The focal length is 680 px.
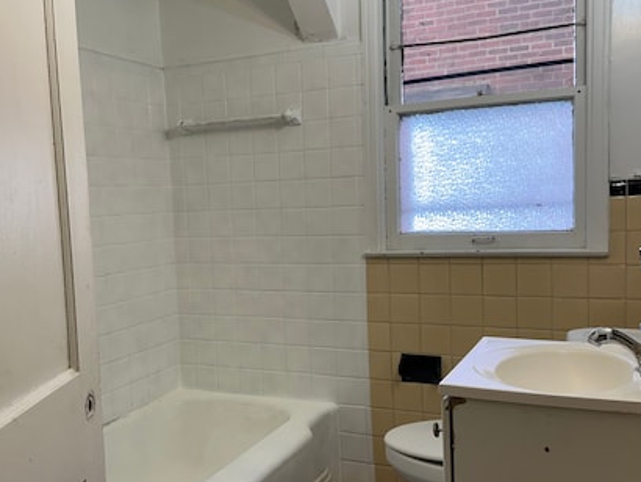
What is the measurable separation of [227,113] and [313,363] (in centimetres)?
113

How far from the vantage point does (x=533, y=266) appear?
2.55 metres

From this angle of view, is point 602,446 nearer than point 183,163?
Yes

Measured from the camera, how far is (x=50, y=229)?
42.4 inches

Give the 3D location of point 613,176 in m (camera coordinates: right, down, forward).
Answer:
(1.01, -0.22, 2.44)

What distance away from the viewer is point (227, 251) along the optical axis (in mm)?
2994

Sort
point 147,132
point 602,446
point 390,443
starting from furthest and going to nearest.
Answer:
point 147,132 > point 390,443 > point 602,446

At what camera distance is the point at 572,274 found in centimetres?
250

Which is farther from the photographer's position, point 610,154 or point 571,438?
point 610,154

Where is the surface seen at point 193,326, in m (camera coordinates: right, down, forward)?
(-0.59, 0.39, 3.09)

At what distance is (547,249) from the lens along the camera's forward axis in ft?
8.31

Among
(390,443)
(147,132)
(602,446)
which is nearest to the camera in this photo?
(602,446)

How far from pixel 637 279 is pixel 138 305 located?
192 centimetres

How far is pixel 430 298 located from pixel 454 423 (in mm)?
1170

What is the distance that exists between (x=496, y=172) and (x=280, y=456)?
4.32 feet

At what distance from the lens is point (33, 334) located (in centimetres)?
102

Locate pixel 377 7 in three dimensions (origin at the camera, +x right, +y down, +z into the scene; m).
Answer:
(0.22, -0.90, 2.69)

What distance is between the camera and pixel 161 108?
3.02 meters

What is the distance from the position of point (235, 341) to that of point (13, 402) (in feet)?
6.83

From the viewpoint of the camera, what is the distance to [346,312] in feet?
9.28

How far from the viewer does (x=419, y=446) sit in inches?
91.6

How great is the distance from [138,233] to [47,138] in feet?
5.93

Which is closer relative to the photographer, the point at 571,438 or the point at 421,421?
the point at 571,438
